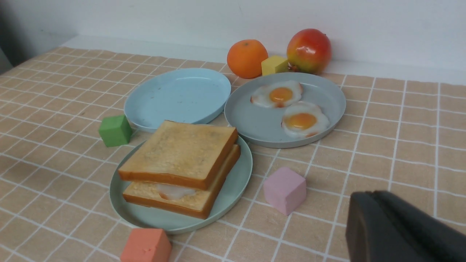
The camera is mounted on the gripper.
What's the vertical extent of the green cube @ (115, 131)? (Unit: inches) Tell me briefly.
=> It stands 1.3 inches high.
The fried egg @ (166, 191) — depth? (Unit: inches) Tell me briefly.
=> I'd estimate 15.7 inches.
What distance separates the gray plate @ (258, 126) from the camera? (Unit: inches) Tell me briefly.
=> Depth: 19.9 inches.
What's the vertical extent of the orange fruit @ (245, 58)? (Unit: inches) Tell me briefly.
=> It's 2.2 inches tall.
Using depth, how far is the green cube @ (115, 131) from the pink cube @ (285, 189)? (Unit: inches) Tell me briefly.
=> Roughly 11.2 inches in a straight line.
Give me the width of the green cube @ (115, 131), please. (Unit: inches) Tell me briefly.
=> 1.9 inches, roughly.
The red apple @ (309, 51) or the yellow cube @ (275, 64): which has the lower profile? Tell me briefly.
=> It's the yellow cube.
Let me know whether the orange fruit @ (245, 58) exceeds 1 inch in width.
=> yep
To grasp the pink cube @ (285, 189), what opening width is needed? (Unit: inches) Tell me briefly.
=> Something like 1.8 inches.
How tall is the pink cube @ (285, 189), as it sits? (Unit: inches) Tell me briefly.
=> I'd say 1.4 inches.
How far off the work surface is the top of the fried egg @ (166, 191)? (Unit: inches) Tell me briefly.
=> Its top is 1.0 inches up.
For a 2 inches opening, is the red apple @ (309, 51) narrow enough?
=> nope
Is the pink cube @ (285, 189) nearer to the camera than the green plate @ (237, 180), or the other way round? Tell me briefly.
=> The pink cube, it seems.
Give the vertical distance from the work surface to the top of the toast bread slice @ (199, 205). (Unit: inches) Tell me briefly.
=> It reaches 0.8 inches.
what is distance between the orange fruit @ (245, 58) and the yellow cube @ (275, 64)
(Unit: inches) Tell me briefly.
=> 2.2 inches or so.
